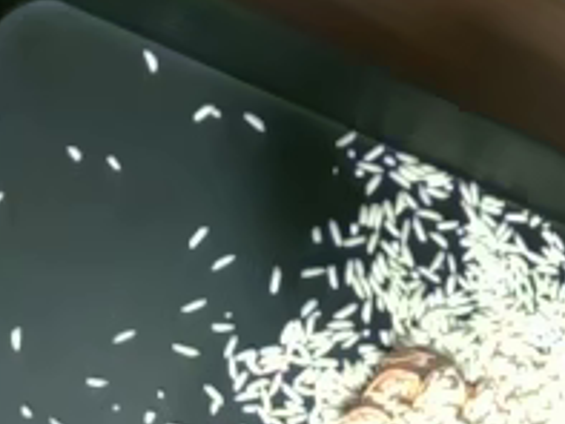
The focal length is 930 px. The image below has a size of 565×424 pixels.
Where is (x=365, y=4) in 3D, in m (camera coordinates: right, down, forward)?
(0.023, -0.056, 0.258)

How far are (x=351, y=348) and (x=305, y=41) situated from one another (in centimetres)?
8.2

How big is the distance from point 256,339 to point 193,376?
0.02 metres

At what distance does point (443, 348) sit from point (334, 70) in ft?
0.26

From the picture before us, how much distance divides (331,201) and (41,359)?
87mm

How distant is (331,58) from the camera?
0.756ft

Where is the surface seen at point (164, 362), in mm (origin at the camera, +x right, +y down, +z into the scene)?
(-31, 41, 249)

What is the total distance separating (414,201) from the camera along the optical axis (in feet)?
0.83

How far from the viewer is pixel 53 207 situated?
25.0 centimetres

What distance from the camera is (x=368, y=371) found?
0.821ft

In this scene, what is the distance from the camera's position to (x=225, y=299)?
0.25m

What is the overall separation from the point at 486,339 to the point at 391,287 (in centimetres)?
3.0

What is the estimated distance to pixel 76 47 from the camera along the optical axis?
251 mm

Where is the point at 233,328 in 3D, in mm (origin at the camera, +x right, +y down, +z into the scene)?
(-13, 31, 250)

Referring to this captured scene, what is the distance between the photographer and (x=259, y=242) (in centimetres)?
25.1

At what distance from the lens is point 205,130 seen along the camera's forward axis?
252 millimetres

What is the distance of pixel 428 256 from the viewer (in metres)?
0.25

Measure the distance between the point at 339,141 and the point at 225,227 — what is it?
3.8cm

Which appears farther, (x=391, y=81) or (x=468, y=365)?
(x=468, y=365)
